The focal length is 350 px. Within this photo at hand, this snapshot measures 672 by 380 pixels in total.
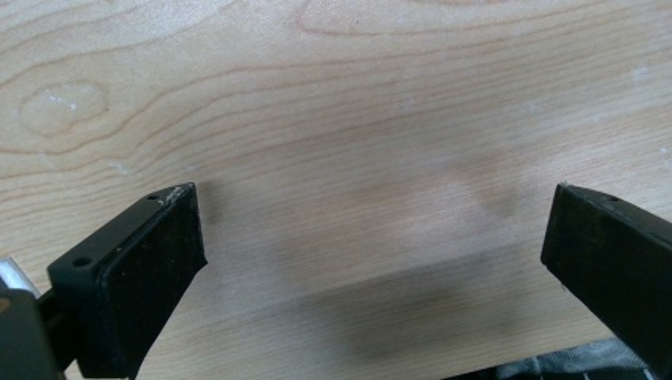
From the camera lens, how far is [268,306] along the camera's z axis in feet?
0.38

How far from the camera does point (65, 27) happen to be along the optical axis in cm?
8.5

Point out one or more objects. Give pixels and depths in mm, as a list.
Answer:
- bare wooden table (333,95): 93 mm

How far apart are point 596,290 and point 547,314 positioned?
0.06 meters

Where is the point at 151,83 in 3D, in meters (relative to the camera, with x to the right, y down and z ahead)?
(-0.049, -0.028, 0.090)

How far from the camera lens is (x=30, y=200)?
10.0cm

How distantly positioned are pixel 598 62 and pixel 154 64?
4.65 inches

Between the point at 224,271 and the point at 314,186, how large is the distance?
0.04 meters

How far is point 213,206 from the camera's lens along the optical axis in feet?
0.34

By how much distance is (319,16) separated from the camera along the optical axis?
0.283ft

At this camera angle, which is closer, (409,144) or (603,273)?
(603,273)

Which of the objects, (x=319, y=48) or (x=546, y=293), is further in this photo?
(x=546, y=293)

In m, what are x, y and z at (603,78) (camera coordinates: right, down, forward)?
(0.073, -0.031, 0.094)

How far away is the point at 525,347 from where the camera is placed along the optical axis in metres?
0.13

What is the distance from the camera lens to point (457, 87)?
0.09 meters

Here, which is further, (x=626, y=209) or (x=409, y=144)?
(x=409, y=144)

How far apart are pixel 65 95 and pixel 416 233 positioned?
0.10m

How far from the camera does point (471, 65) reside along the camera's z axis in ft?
0.30
